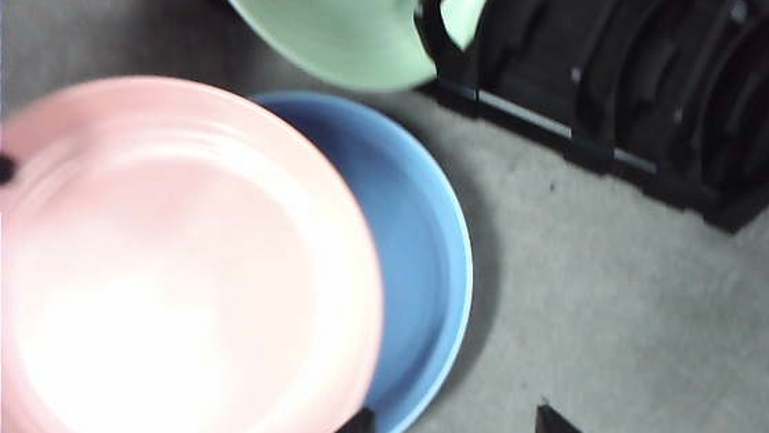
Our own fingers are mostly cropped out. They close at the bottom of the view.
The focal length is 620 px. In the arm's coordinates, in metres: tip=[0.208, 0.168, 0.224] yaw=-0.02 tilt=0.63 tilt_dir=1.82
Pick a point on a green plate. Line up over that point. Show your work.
Green plate: at (331, 13)
Spot straight below the gripper: (523, 430)
Error right in the picture ≈ -0.085 m
Error up in the picture ≈ 0.194 m
Picture right, in the arm's axes = (cos(yaw), sin(yaw)) = (cos(-0.02), sin(-0.02)) = (1.000, -0.020)
Picture up, in the arm's axes = (-sin(yaw), cos(yaw)) = (0.020, 1.000)
Move = error right × picture right + error up × picture up = -0.085 × (1.000, -0.020) + 0.194 × (0.020, 1.000) = (-0.081, 0.196) m
New position = tip + move = (0.208, 0.168) + (-0.081, 0.196) = (0.127, 0.364) m
Distance to move = √((-0.081)² + 0.196²) = 0.212 m
Lined up before the move (within 0.02 m)? 0.212 ≥ 0.02, so no
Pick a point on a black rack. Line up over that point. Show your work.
Black rack: at (648, 75)
Spot straight below the gripper: (523, 430)
Error right in the picture ≈ 0.068 m
Error up in the picture ≈ 0.182 m
Picture right, in the arm's axes = (cos(yaw), sin(yaw)) = (cos(-0.02), sin(-0.02)) = (1.000, -0.020)
Picture up, in the arm's axes = (-sin(yaw), cos(yaw)) = (0.020, 1.000)
Move = error right × picture right + error up × picture up = 0.068 × (1.000, -0.020) + 0.182 × (0.020, 1.000) = (0.072, 0.181) m
New position = tip + move = (0.208, 0.168) + (0.072, 0.181) = (0.280, 0.349) m
Distance to move = √(0.072² + 0.181²) = 0.195 m
Lined up before the move (within 0.02 m)? 0.195 ≥ 0.02, so no
